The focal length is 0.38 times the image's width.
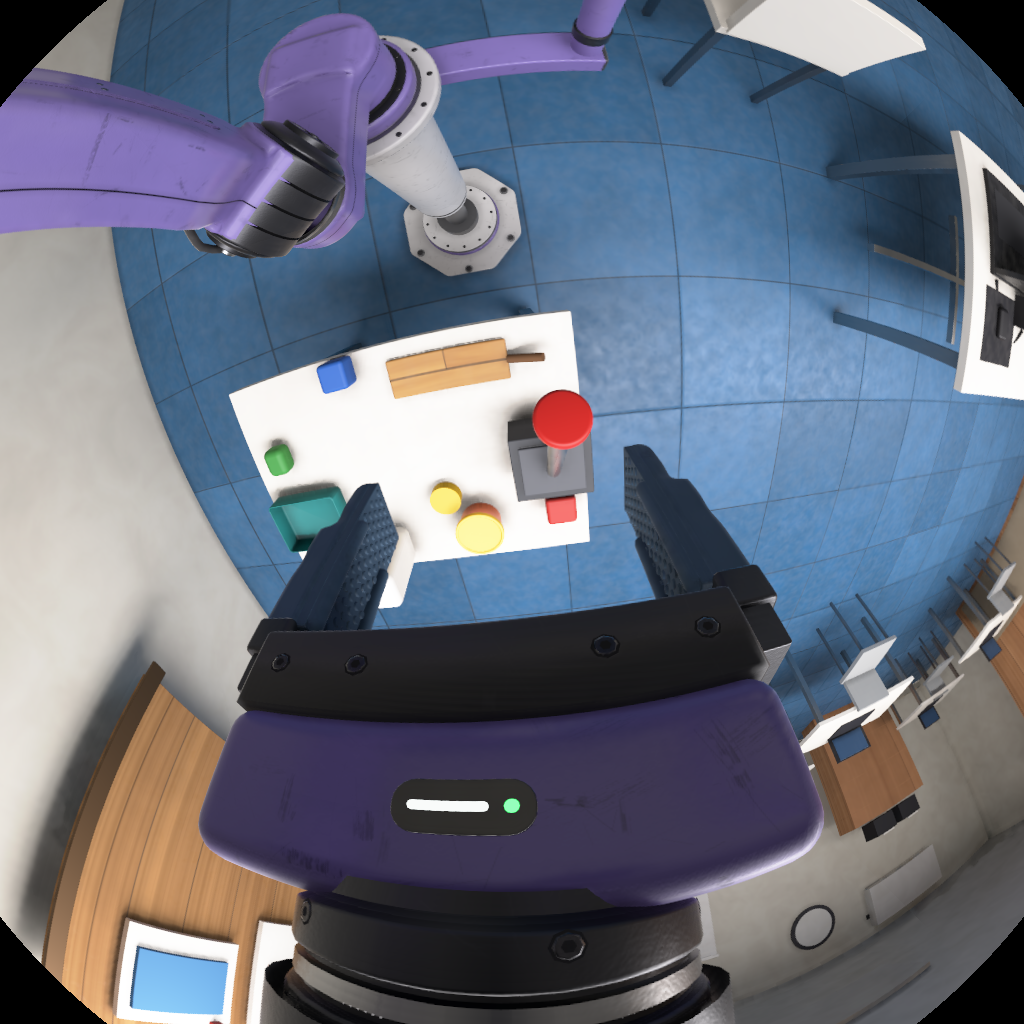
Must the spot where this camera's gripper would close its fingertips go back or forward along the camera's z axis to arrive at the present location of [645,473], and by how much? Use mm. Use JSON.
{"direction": "back", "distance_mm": 31}

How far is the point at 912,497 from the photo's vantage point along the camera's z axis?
1.587 m

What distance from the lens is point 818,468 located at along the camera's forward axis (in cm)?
150.0

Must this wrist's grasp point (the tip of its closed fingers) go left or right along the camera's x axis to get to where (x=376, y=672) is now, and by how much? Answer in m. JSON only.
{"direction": "left", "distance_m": 0.020}

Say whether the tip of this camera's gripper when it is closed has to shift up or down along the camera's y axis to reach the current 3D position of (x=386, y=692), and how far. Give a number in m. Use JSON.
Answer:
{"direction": "down", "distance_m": 0.036}

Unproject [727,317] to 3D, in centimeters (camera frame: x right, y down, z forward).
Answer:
(78.8, -71.2, 116.9)

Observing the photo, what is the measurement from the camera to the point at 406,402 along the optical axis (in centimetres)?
70.2

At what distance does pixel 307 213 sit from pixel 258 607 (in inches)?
93.75

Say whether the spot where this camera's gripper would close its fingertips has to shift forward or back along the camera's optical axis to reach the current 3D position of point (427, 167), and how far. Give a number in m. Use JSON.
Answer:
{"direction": "forward", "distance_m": 0.216}

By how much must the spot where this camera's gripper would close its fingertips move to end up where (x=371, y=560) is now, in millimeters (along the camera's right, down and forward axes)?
(-46, 24, -22)

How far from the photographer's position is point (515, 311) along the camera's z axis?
1.192 m

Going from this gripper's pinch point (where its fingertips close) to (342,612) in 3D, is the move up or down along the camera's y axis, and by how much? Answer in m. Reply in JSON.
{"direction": "down", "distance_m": 0.037}

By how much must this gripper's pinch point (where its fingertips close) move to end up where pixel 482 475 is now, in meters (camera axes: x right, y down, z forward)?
(-0.056, -0.067, 0.636)

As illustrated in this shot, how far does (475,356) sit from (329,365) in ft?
0.851

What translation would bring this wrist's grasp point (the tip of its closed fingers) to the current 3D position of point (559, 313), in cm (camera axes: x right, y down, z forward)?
(8.5, -33.5, 46.2)

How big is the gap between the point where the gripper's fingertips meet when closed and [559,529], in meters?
0.720

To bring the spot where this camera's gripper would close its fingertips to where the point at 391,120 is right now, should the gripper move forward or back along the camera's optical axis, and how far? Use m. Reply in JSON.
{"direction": "forward", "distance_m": 0.059}

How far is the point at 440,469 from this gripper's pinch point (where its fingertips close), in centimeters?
64.8

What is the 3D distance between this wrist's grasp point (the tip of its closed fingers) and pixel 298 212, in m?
0.208

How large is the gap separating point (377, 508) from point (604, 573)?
1770 millimetres
